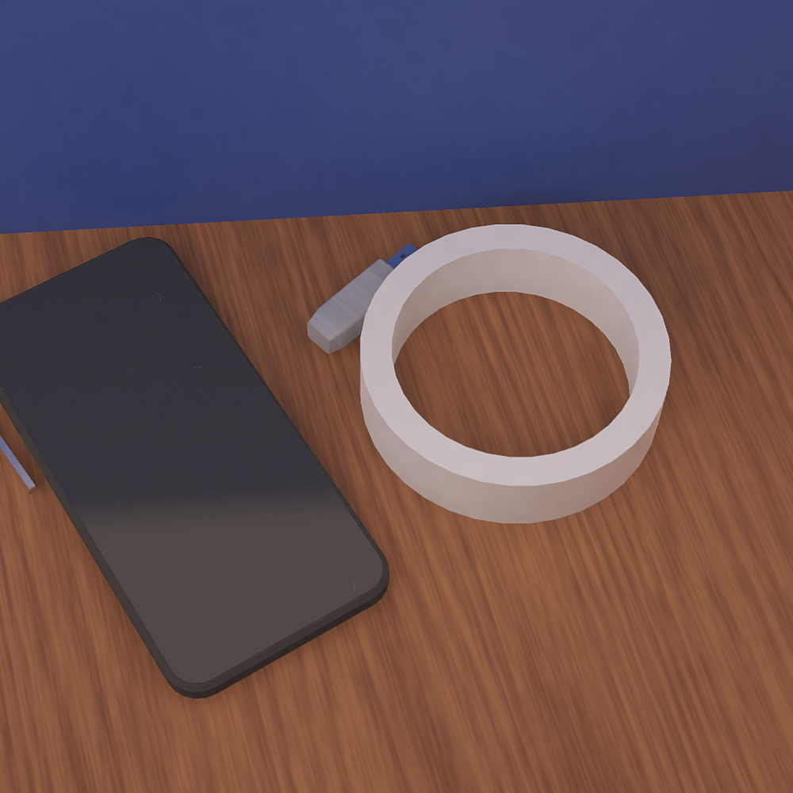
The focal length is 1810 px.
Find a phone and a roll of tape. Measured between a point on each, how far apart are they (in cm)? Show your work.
Phone: pixel (181, 469), depth: about 54.8 cm
Roll of tape: pixel (529, 272), depth: about 58.3 cm
Offset across the image: about 12.5 cm
Depth offset = 58.3 - 54.8 = 3.5 cm
Distance = sqrt(offset across the image^2 + depth offset^2) = sqrt(12.5^2 + 3.5^2) = 13.0 cm
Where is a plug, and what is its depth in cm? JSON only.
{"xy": [351, 305], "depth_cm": 57.7}
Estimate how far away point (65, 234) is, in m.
0.603
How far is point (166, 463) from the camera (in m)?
0.549
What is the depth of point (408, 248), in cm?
59.1
